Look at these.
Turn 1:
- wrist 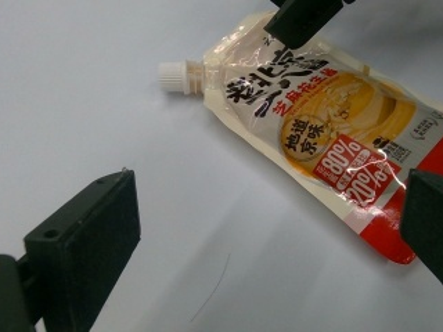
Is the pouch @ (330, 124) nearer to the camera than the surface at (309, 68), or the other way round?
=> The pouch @ (330, 124).
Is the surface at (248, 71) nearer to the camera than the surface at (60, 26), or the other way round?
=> The surface at (248, 71).
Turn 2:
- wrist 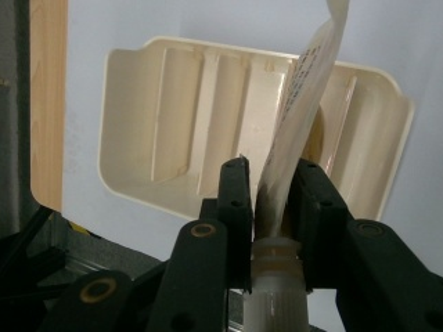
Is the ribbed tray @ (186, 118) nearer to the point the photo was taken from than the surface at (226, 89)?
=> No.
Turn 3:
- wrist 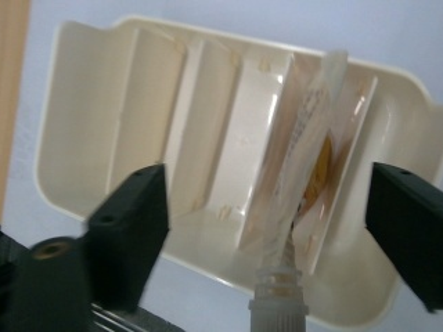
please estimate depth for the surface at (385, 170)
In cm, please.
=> 8.9 centimeters.
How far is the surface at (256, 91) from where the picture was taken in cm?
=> 24.4 centimeters.
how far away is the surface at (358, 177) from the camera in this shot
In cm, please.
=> 22.5 centimeters.
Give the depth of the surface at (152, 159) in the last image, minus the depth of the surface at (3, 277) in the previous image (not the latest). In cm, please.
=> -88.0 centimeters.
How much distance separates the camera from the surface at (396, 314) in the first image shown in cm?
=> 11.2 centimeters.
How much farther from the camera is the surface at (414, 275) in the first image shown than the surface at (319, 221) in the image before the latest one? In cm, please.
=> 4.2 centimeters.
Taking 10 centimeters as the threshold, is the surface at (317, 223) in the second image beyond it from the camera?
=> No.
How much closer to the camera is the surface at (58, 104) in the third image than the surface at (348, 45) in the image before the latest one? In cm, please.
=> 5.0 centimeters.
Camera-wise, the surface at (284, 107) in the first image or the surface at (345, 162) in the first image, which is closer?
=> The surface at (345, 162) in the first image.
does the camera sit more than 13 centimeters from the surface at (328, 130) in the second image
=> Yes.
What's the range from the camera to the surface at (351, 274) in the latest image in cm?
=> 20.0 centimeters.
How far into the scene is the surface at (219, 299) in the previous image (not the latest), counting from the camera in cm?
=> 5.3 centimeters.
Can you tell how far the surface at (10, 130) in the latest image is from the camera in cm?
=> 36.9 centimeters.
